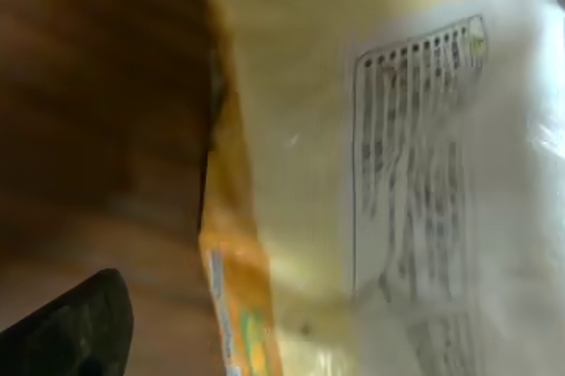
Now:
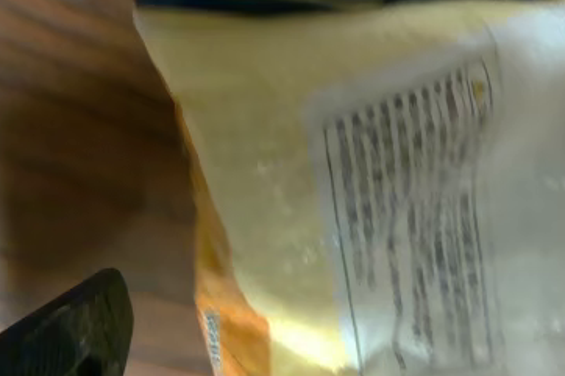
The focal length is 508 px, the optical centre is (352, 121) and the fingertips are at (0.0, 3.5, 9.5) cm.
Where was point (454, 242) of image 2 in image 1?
[442, 184]
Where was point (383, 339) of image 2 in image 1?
[374, 272]
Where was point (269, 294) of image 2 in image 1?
[282, 224]
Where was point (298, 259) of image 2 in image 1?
[315, 190]
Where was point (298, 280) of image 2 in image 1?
[312, 210]
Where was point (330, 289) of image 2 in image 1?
[339, 220]
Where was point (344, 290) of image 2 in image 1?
[350, 223]
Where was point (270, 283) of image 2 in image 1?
[286, 212]
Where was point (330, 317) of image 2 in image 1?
[335, 248]
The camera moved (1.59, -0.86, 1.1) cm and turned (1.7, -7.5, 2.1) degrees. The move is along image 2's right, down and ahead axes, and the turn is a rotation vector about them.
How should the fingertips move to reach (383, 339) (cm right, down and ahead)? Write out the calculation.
In image 1: (374, 272)
Lens distortion: small
Without the rotation = (374, 272) rotated by (-1.7, 7.5, -2.1) degrees = (448, 289)
Shift in x = 448 - 383 = 65 px
Pixels from centre = 448 - 352 = 96 px
Depth = (focal length × move right - pixels from centre × move ahead) / shift = (508 × 1.59 - 96 × 1.1) / 65 = (807.72 - 105.6) / 65 = 702.12 / 65 = 10.8 cm
Right of the camera = (x - centre x) × depth / focal length = (383 - 352) × 10.8 / 508 = 0.7 cm
Down from the camera = (y - centre y) × depth / focal length = (339 - 121) × 10.8 / 508 = 4.6 cm
Offset = (right, down, depth) - fingertips = (0.7, 4.6, 10.8) - (0.0, 3.5, 9.5) = (0.7, 1.1, 1.3) cm
Between the fingers? maybe
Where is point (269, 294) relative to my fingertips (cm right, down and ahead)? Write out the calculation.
In image 1: (282, 224)
Lens distortion: small
Without the rotation = (282, 224) rotated by (-1.7, 7.5, -2.1) degrees = (353, 240)
Shift in x = 353 - 269 = 84 px
Pixels from centre = 353 - 352 = 1 px
Depth = (focal length × move right - pixels from centre × move ahead) / shift = (508 × 1.59 - 1 × 1.1) / 84 = (807.72 - 1.1) / 84 = 806.62 / 84 = 9.6 cm
Right of the camera = (x - centre x) × depth / focal length = (269 - 352) × 9.6 / 508 = -1.6 cm
Down from the camera = (y - centre y) × depth / focal length = (294 - 121) × 9.6 / 508 = 3.3 cm
Offset = (right, down, depth) - fingertips = (-1.6, 3.3, 9.6) - (0.0, 3.5, 9.5) = (-1.6, -0.2, 0.1) cm
Between the fingers? yes
